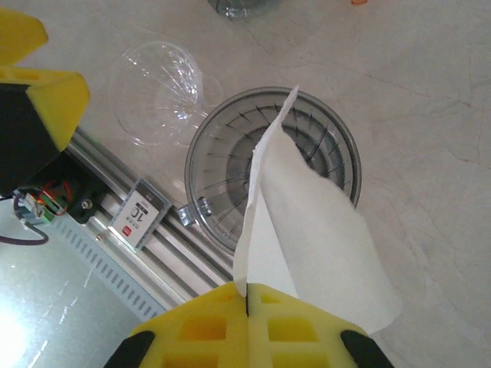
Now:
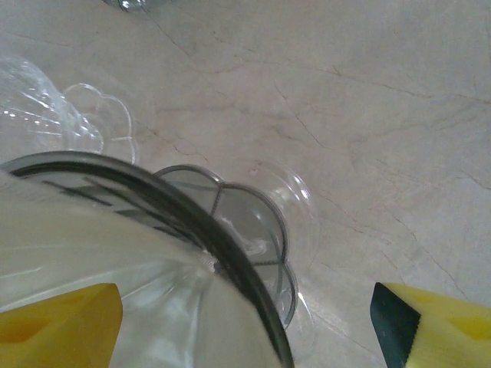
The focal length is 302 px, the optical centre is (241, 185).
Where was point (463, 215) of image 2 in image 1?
[443, 176]
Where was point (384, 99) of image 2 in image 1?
[399, 95]
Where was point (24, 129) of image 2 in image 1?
[138, 94]
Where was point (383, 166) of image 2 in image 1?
[393, 140]
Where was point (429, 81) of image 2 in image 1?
[429, 86]
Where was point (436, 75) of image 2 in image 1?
[434, 83]
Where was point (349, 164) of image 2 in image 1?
[370, 136]
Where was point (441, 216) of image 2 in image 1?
[428, 176]
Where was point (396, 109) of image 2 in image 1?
[405, 102]
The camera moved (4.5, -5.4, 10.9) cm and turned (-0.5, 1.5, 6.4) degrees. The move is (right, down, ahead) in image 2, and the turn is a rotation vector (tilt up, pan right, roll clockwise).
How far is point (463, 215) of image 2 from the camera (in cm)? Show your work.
Same point in image 1: (443, 176)
Lens distortion: small
With the camera's turn undone = (443, 176) rotated by (0.5, -1.5, -6.4) degrees = (430, 152)
Parallax in y = 152 - 215 = -63 px
Pixels from centre = 152 - 185 = -33 px
Depth = (focal length * move down - pixels from centre * move ahead) / parallax = (302 * (-5.4) - (-33) * 10.9) / (-63) = (-1630.8 - (-359.7)) / (-63) = -1271.1 / (-63) = 20.2 cm
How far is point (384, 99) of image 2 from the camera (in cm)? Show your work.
Same point in image 1: (399, 95)
Lens distortion: small
With the camera's turn undone = (399, 95) rotated by (0.5, -1.5, -6.4) degrees = (379, 77)
Parallax in y = 77 - 99 = -22 px
Pixels from centre = 77 - 185 = -108 px
Depth = (focal length * move down - pixels from centre * move ahead) / parallax = (302 * (-5.4) - (-108) * 10.9) / (-22) = (-1630.8 - (-1177.2)) / (-22) = -453.6 / (-22) = 20.6 cm
